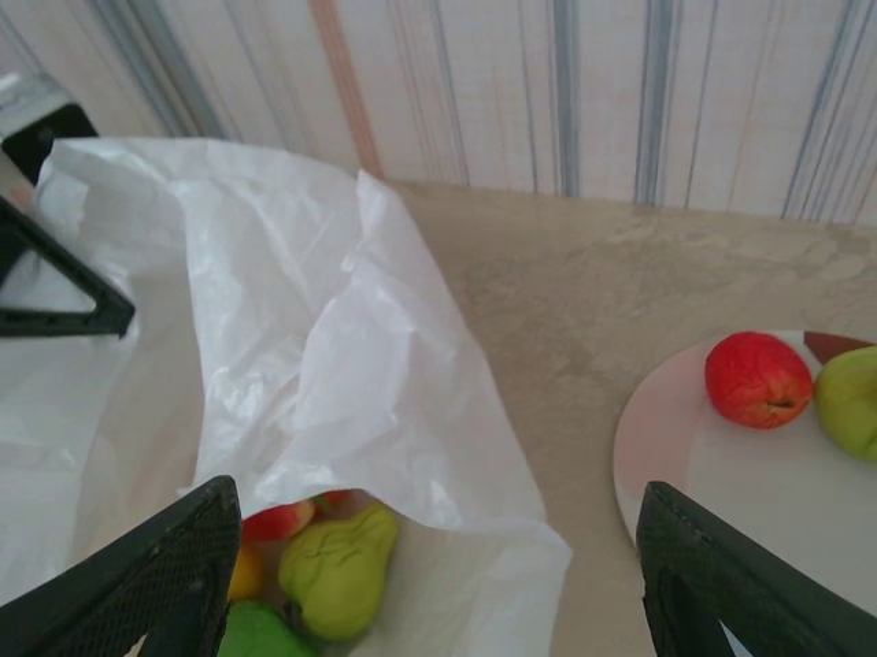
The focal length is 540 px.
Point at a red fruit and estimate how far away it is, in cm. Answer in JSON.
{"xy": [757, 379], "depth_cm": 33.6}
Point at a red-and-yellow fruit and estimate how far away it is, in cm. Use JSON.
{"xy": [281, 520], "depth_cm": 33.6}
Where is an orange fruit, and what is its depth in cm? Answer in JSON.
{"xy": [247, 574], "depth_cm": 33.8}
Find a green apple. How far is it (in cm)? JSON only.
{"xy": [850, 400], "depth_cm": 32.0}
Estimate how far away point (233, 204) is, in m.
0.235
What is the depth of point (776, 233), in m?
0.500
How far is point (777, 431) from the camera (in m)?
0.367
